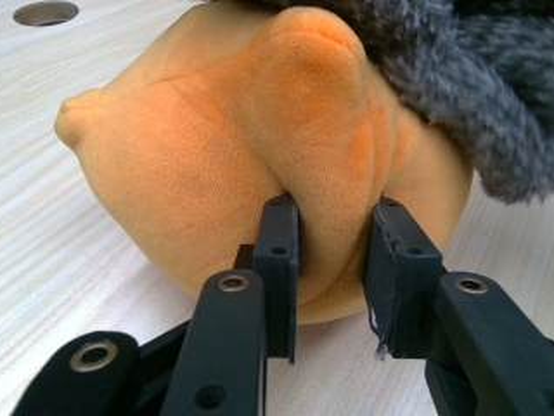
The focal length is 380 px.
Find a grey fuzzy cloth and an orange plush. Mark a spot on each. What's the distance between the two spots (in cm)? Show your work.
Grey fuzzy cloth: at (504, 68), depth ≈ 11.3 cm
Orange plush: at (251, 113), depth ≈ 8.8 cm
Offset in the image plane ≈ 7.6 cm
Depth offset = 11.3 − 8.8 = 2.5 cm
Straight-line distance = √(offset in the image plane² + depth offset²) = √(7.6² + 2.5²) = 8.0 cm
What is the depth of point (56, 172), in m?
0.202
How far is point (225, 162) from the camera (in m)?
0.096
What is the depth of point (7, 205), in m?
0.186
